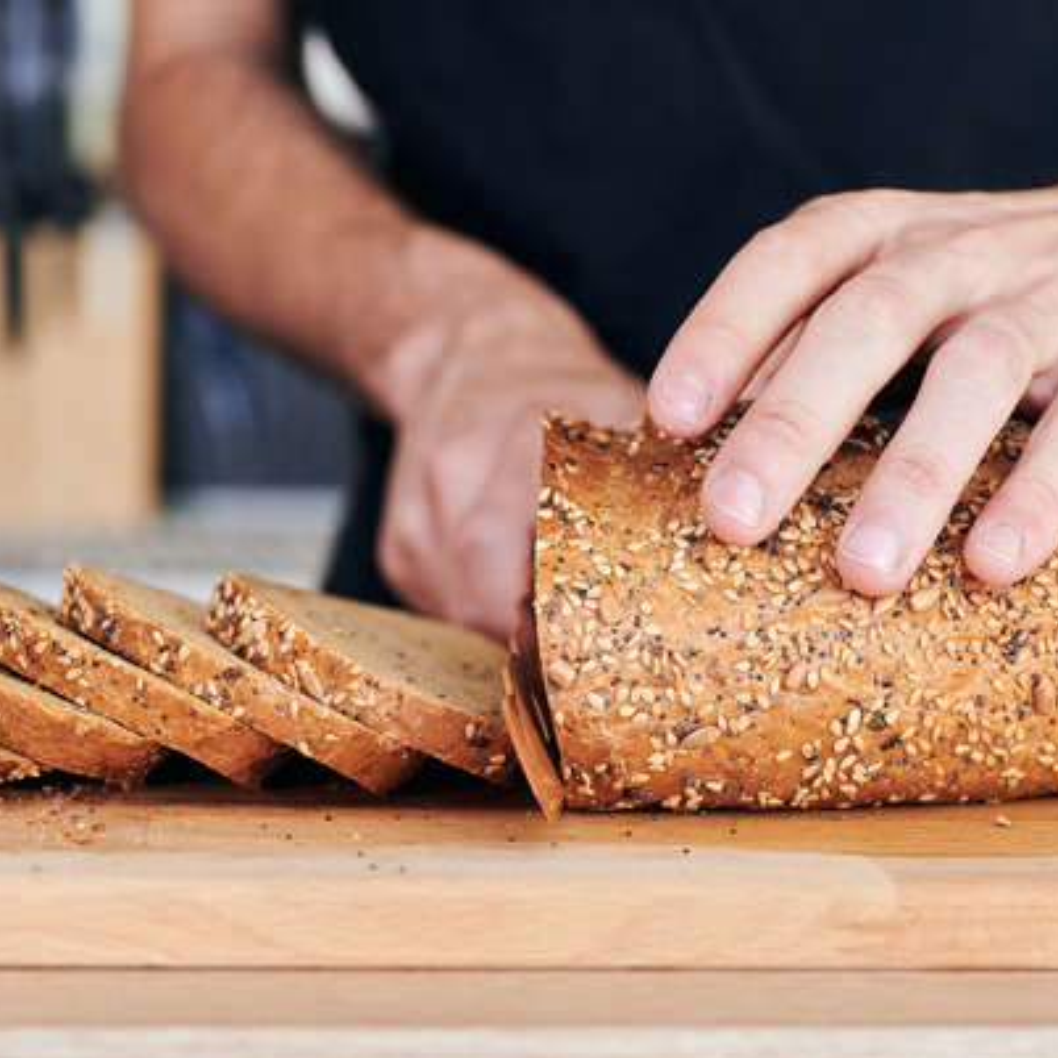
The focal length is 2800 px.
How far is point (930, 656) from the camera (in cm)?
69.8
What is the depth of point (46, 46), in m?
1.55
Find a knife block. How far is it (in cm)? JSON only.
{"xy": [17, 398], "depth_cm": 153.1}
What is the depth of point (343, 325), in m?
0.94
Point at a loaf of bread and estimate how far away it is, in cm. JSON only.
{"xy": [977, 675], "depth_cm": 70.1}
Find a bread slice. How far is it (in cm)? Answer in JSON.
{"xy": [225, 675], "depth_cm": 69.8}
